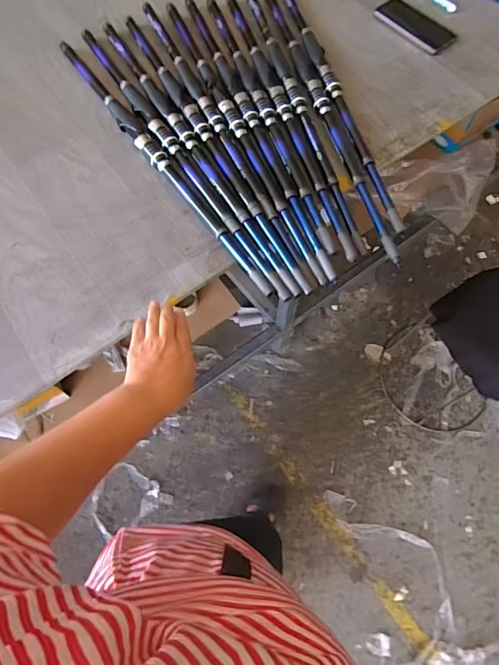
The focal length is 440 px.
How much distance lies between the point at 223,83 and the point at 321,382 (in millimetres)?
886

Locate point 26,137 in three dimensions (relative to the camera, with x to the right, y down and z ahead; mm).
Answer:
(-375, -329, 718)

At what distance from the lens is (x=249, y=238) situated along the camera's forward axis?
63.5 centimetres

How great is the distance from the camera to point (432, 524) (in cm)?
123.3

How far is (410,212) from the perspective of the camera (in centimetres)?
142.7

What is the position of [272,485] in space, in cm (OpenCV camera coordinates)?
(6.5, 42.6, 125.8)

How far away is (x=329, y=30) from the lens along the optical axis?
811 millimetres

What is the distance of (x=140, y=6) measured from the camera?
2.691 ft

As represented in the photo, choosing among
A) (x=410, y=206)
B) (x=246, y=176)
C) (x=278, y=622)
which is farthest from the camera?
(x=410, y=206)

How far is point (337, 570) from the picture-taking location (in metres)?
1.184

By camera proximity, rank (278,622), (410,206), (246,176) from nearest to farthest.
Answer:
(278,622) → (246,176) → (410,206)

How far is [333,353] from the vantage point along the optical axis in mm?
1422

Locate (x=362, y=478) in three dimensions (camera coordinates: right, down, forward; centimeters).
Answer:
(32.0, 41.1, 127.2)

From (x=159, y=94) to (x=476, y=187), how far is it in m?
1.112

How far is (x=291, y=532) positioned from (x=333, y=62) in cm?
112.6

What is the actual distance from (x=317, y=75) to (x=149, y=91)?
0.295 metres

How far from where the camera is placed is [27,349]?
57.7cm

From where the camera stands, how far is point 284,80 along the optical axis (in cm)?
74.4

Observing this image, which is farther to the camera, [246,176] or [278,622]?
[246,176]

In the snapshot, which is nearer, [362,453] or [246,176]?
[246,176]

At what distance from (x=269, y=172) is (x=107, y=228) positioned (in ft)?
0.868

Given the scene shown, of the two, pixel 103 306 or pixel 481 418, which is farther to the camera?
pixel 481 418

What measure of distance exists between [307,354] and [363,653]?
0.768 meters
